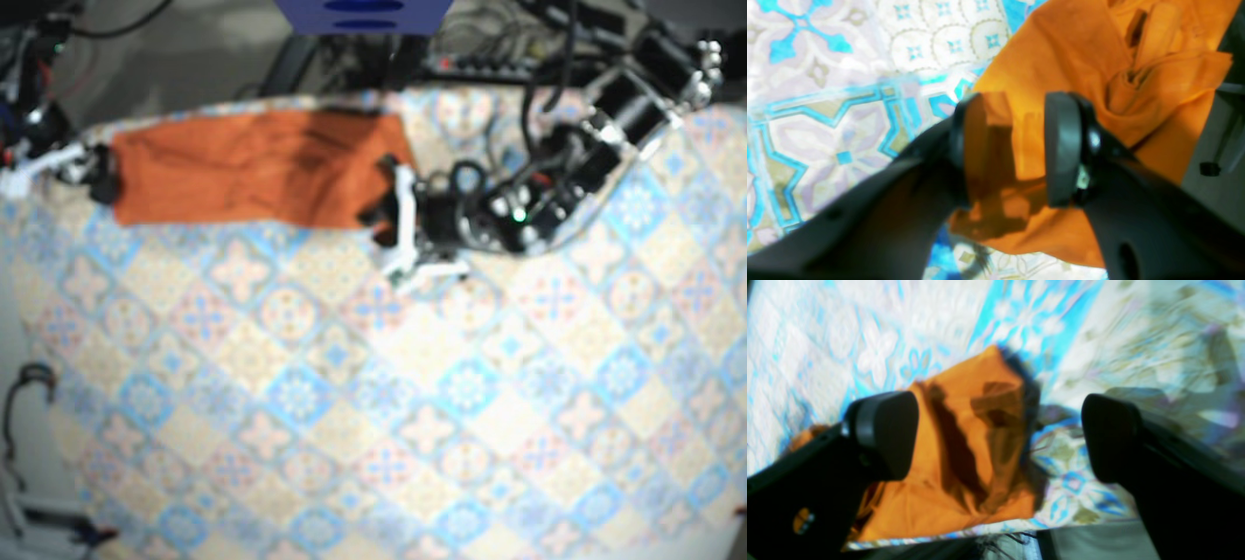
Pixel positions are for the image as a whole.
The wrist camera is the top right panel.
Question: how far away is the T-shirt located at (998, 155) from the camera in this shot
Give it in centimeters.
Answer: 18.0 centimeters

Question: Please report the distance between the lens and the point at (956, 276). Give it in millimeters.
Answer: 199 millimeters

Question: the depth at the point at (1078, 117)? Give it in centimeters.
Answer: 8.6 centimeters

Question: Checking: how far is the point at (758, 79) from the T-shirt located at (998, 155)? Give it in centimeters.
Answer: 15.5 centimeters

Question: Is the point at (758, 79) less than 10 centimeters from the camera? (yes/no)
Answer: No

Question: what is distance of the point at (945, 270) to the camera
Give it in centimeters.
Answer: 19.8 centimeters

